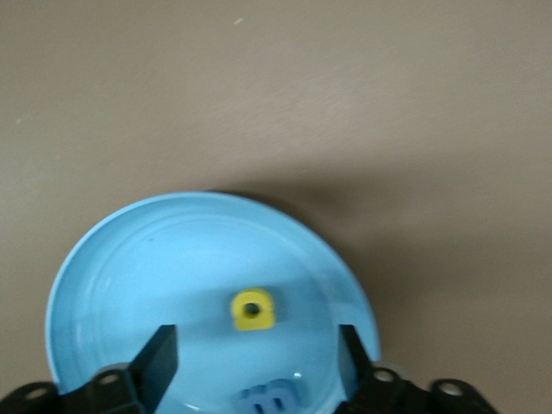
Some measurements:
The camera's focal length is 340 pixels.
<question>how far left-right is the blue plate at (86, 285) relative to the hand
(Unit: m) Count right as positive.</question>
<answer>-0.109</answer>
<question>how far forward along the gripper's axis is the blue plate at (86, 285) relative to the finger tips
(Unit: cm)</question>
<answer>4.3</answer>
